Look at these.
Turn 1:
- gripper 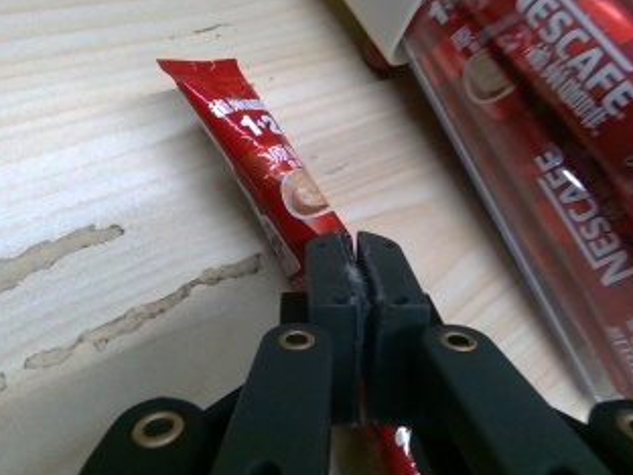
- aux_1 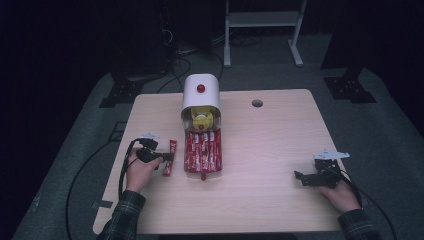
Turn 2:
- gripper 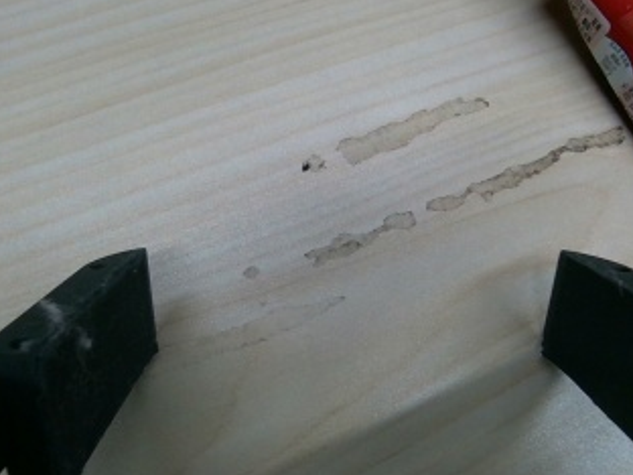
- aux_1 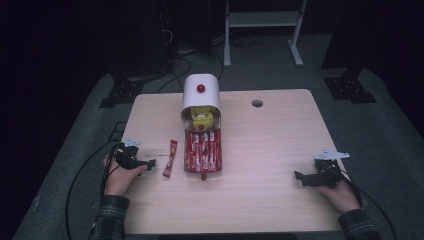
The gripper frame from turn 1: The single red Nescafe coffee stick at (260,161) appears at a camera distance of 4 inches.
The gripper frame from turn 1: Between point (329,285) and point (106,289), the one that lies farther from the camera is point (106,289).
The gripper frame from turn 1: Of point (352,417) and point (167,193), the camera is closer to point (352,417).
